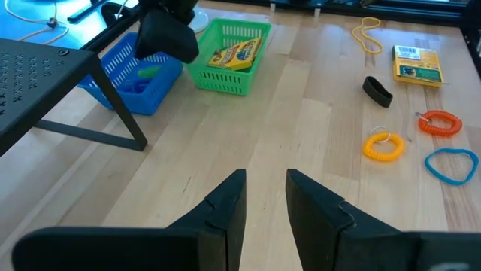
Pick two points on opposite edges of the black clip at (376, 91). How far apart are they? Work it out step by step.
Real size: about 5.6 cm
Edges: (364, 80), (389, 104)
Size in the image = sqrt((389 - 364)^2 + (104 - 80)^2) = 35 px
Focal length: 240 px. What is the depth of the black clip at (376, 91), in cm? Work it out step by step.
Depth = focal length * real size / size in the image = 240 * 5.6 / 35 = 38.4 cm
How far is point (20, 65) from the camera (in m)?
0.219
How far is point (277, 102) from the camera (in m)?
0.397
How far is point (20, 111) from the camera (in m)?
0.182
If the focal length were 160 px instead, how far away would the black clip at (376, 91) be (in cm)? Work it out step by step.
Depth = focal length * real size / size in the image = 160 * 5.6 / 35 = 25.6 cm
